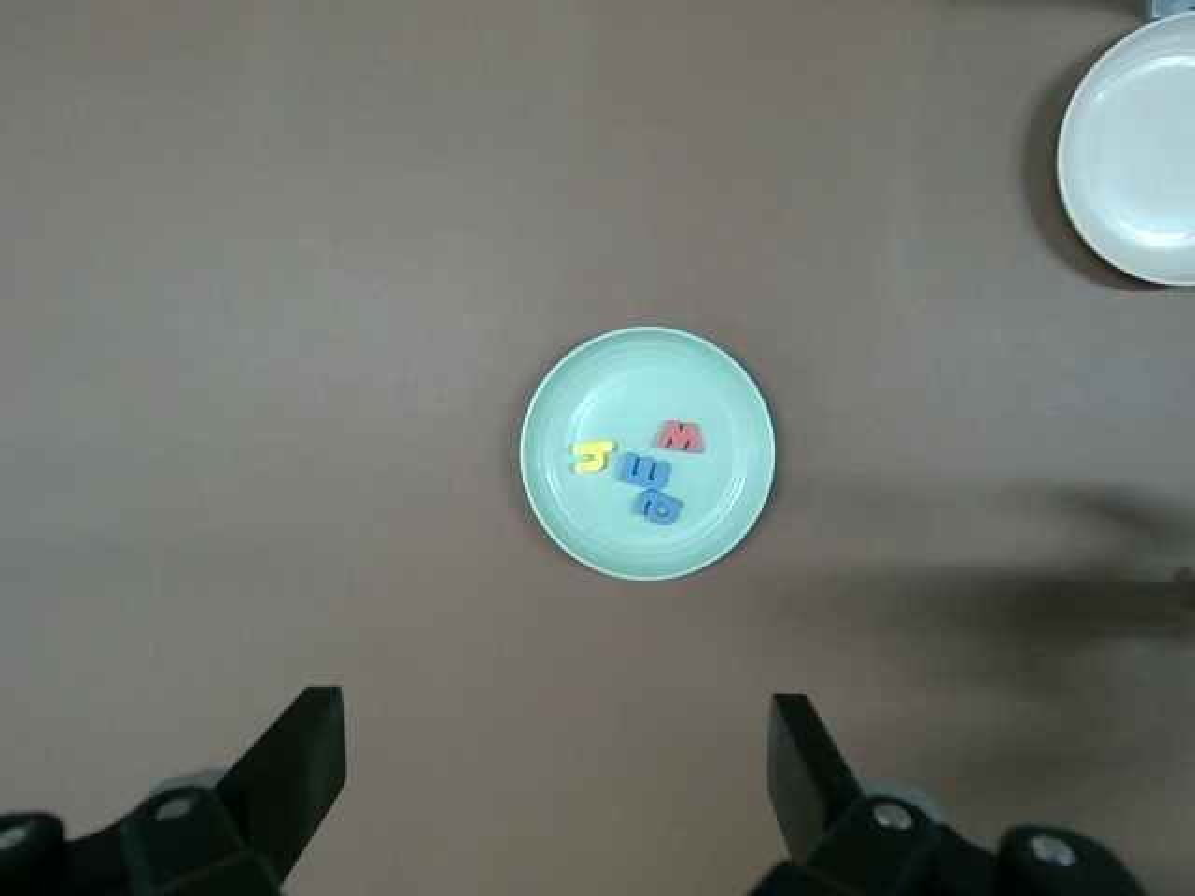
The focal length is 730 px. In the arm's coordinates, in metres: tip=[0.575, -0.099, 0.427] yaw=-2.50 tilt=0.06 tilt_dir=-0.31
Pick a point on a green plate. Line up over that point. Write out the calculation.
Green plate: at (617, 391)
Going straight down, the gripper lands at: (611, 513)
Gap right in the image: about 0.006 m
Gap up in the image: about 0.099 m
Image right, in the arm's axes = (cos(yaw), sin(yaw)) = (cos(-2.50), sin(-2.50)) = (-0.801, -0.598)
Image up, in the arm's axes = (-sin(yaw), cos(yaw)) = (0.598, -0.801)
Move = gap right * image right + gap up * image up = 0.006 * (-0.801, -0.598) + 0.099 * (0.598, -0.801) = (0.054, -0.083) m
Goal = tip + move = (0.575, -0.099) + (0.054, -0.083) = (0.629, -0.182) m
Distance to move = sqrt(0.054^2 + (-0.083)^2) = 0.099 m
Lined up to begin with (within 0.02 m)? 0.099 >= 0.02, so no
